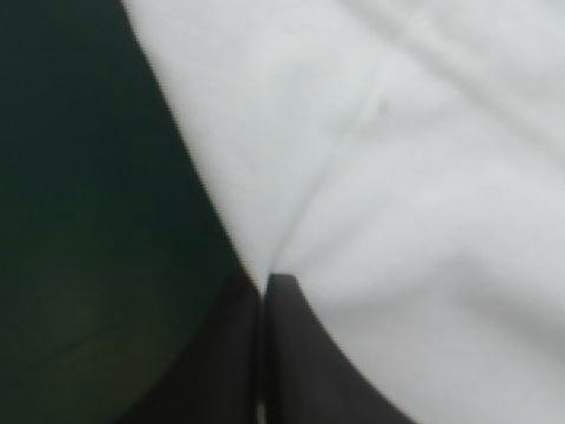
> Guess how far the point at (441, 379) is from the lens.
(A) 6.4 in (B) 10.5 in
(A)
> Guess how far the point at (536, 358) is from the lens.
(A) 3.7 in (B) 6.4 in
(B)
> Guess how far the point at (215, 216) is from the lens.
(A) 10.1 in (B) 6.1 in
(B)
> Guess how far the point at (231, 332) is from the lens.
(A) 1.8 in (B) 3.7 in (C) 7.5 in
(B)
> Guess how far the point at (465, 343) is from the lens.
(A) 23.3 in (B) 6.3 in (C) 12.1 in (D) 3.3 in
(B)
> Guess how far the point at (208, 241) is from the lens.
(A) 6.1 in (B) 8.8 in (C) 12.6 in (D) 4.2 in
(A)
